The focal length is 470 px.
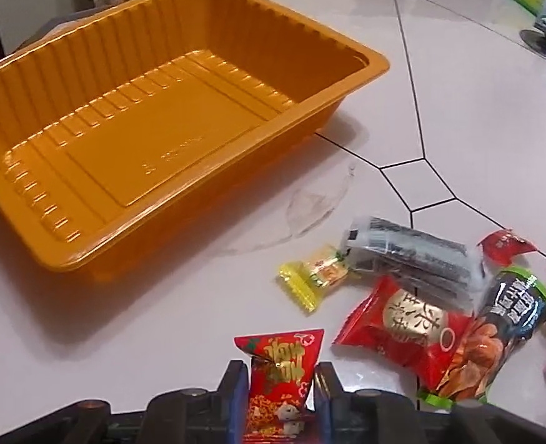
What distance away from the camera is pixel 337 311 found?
27.0 centimetres

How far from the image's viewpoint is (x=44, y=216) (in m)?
0.293

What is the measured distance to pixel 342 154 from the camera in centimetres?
35.7

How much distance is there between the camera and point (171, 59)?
1.364 feet

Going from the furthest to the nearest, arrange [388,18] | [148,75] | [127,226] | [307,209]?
[388,18] > [148,75] > [307,209] > [127,226]

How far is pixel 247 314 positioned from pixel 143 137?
16.9 centimetres

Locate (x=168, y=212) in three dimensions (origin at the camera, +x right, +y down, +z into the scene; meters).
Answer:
(-0.060, -0.006, 0.262)

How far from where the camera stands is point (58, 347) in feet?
0.786

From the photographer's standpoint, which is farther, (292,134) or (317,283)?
(292,134)

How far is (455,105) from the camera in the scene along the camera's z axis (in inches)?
16.57

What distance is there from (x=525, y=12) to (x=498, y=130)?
0.418 metres

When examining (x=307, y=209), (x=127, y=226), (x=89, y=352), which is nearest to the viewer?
(x=127, y=226)

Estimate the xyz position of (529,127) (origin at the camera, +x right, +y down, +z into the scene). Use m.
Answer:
(0.259, -0.100, 0.418)

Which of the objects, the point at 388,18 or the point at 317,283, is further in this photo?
the point at 388,18

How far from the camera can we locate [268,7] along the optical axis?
14.55 inches

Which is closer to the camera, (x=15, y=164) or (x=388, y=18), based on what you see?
(x=15, y=164)

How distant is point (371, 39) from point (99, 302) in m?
0.402

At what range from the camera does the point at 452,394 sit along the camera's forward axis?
0.735ft

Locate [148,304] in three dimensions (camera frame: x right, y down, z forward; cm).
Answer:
(-7.3, 4.7, 26.3)

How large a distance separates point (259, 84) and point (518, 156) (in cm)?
24.5

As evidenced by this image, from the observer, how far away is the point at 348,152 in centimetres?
35.9

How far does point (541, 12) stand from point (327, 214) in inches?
18.84

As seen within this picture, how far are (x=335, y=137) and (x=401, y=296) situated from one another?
0.549 feet
